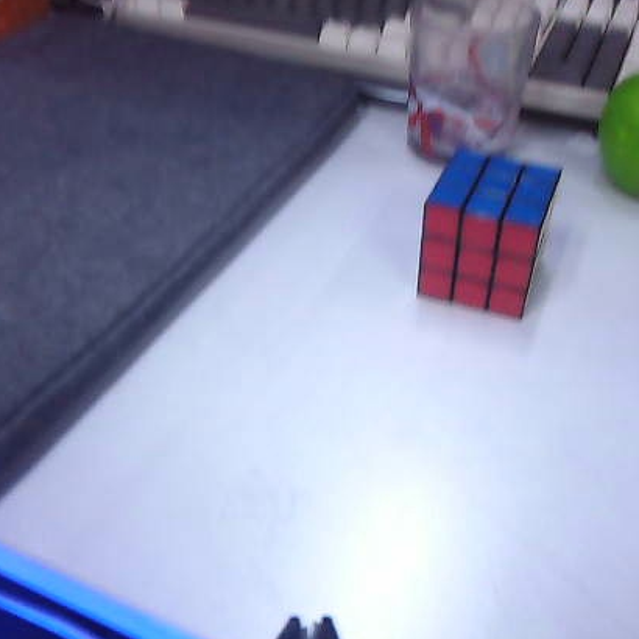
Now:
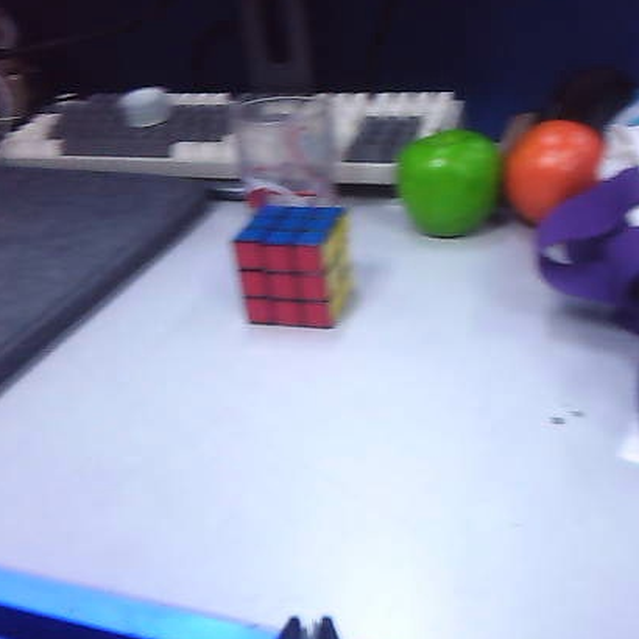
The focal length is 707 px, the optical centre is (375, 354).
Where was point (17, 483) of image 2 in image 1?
[169, 493]
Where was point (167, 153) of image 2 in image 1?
[316, 36]
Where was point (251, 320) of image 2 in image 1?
[421, 291]
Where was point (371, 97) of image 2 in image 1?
out of view
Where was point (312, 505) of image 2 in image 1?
[525, 594]
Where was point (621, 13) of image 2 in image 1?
out of view
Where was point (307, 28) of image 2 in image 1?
out of view
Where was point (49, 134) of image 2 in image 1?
out of view
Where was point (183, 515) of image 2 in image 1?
[368, 577]
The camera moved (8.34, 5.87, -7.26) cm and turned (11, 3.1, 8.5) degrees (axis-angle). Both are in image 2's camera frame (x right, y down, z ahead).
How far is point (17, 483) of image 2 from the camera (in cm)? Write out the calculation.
Match in image 1: (169, 493)
Lens distortion: small
Without the rotation = (169, 493) rotated by (-11, -3.1, -8.5) degrees = (148, 680)
Disparity in y = 680 - 483 = 197 px
Pixels from centre = 680 - 354 = 326 px
Depth = (focal length * move down - pixels from centre * move ahead) / disparity = (707 * 5.87 - 326 * (-7.26)) / 197 = (4150.09 - (-2366.76)) / 197 = 6516.85 / 197 = 33.1 cm
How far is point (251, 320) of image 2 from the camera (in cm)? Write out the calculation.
Match in image 1: (421, 291)
Lens distortion: small
Without the rotation = (421, 291) rotated by (-11, -3.1, -8.5) degrees = (383, 423)
Disparity in x = 383 - 251 = 132 px
Pixels from centre = 383 - 375 = 8 px
Depth = (focal length * move right - pixels from centre * move ahead) / disparity = (707 * 8.34 - 8 * (-7.26)) / 132 = (5896.38 - (-58.08)) / 132 = 5954.46 / 132 = 45.1 cm
